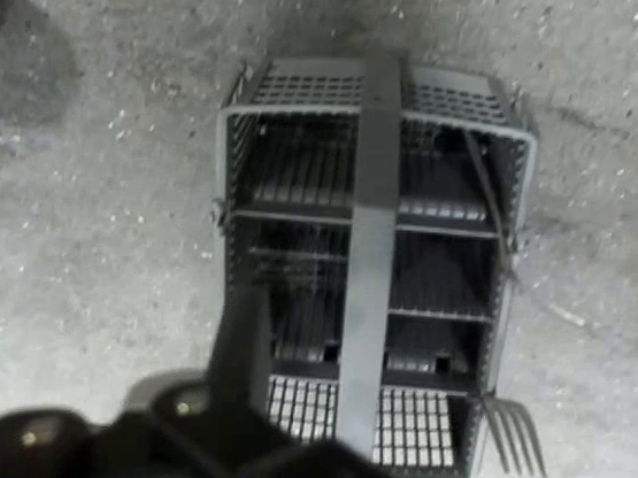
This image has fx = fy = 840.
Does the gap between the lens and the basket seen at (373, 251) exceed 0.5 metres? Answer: No
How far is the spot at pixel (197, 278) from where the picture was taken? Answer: About 0.569 metres
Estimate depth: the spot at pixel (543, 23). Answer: About 0.482 metres
